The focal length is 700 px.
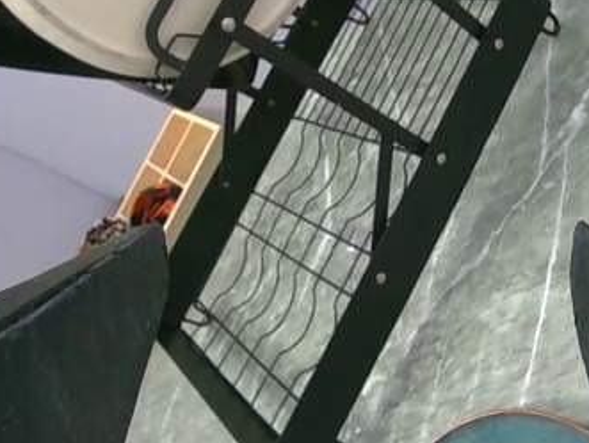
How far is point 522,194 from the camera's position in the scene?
491 millimetres

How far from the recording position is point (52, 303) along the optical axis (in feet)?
0.35

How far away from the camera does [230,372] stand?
69.3 centimetres

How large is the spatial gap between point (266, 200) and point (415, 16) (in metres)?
0.24

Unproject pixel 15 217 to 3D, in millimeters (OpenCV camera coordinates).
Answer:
(-388, -8, 1042)

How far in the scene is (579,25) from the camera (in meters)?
0.51

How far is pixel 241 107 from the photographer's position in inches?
29.35

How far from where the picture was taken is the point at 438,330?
50.9cm

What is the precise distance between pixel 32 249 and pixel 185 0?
2.405ft

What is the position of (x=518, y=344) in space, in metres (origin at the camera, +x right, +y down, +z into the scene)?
(0.146, 0.080, 0.450)

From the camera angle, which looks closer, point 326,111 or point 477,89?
point 477,89

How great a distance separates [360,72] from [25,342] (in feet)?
2.14

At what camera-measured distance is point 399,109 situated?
0.64 metres

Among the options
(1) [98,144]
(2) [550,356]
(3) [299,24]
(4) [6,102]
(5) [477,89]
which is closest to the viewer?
(2) [550,356]

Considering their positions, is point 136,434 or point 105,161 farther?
point 105,161

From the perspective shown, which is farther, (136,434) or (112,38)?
(136,434)

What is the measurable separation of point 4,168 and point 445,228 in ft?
2.45

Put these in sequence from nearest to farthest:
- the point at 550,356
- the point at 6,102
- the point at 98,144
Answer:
the point at 550,356 → the point at 6,102 → the point at 98,144

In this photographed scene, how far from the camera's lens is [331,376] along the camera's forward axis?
0.50 meters

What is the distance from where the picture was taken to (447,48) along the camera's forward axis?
613mm

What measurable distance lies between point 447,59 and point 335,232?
18.7cm

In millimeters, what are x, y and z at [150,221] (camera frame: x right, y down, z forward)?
(-165, -2, 846)

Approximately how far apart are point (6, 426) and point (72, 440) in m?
0.02
